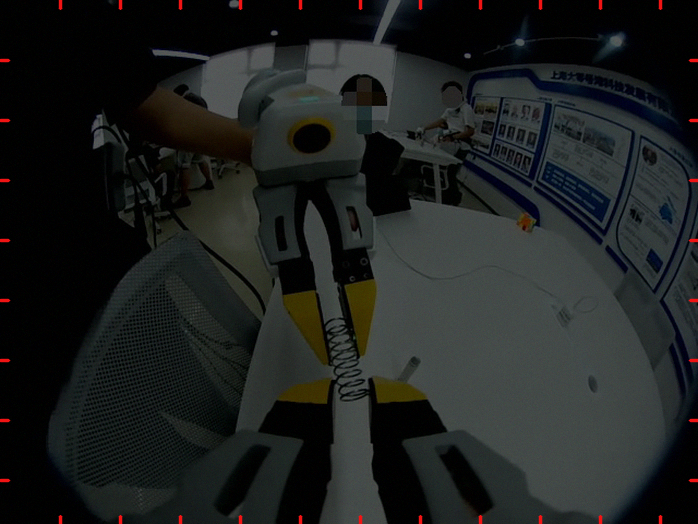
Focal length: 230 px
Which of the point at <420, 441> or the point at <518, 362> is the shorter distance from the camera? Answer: point at <420, 441>
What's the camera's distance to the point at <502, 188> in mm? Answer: 2675
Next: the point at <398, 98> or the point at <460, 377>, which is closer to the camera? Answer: point at <460, 377>
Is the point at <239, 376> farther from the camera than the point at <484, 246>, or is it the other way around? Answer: point at <484, 246>
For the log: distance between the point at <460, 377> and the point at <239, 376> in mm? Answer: 299
